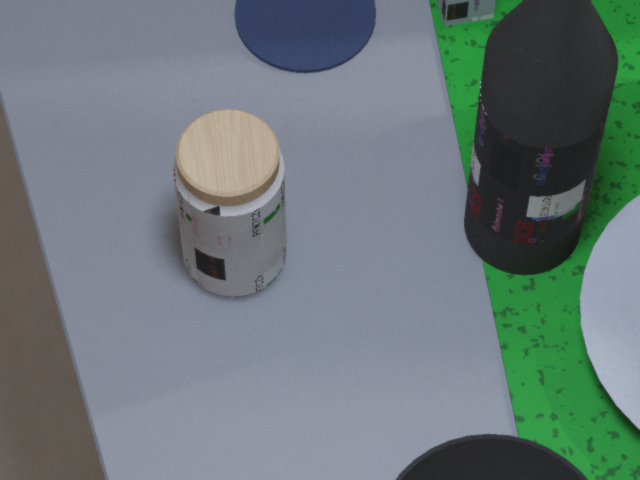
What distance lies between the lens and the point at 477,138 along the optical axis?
3.911ft

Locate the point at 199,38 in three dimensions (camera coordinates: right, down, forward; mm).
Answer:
(-83, -138, 1371)

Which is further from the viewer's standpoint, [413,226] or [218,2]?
[218,2]

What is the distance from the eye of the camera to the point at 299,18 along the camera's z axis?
54.12 inches

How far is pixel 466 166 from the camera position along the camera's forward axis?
1316 millimetres

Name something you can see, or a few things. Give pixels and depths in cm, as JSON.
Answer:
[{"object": "jar", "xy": [231, 202], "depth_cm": 117.0}]

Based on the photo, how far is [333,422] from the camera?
122.6cm

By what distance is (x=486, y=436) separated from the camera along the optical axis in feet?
3.912

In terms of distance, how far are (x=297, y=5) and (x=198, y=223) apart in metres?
0.246

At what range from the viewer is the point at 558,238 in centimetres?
124.2

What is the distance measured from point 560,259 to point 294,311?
172mm

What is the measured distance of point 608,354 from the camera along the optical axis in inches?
48.29

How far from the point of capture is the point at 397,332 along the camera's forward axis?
1.257m

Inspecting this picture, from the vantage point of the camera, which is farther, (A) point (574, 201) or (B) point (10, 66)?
(B) point (10, 66)

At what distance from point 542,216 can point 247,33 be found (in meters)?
0.274

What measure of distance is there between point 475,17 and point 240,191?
0.286 metres

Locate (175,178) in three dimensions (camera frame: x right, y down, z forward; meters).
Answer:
(-0.086, -0.037, 1.190)

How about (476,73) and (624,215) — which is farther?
(476,73)
